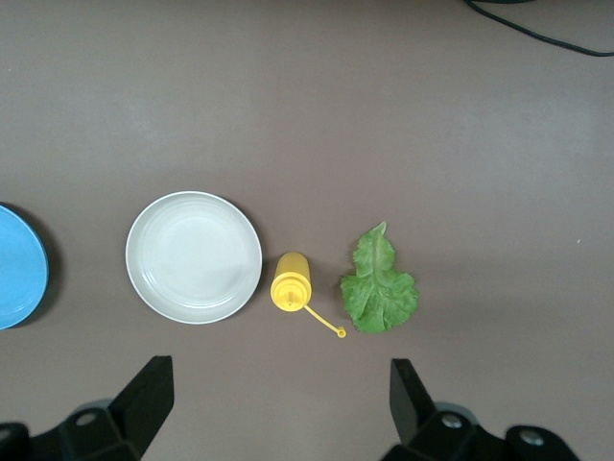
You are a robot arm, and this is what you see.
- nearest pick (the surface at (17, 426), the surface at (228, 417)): the surface at (17, 426)
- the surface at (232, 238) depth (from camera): 55.4 centimeters
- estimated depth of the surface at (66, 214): 55.1 centimeters
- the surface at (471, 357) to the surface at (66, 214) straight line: 67.0 centimeters
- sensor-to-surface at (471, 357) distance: 60.0 centimeters
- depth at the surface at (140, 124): 53.5 centimeters
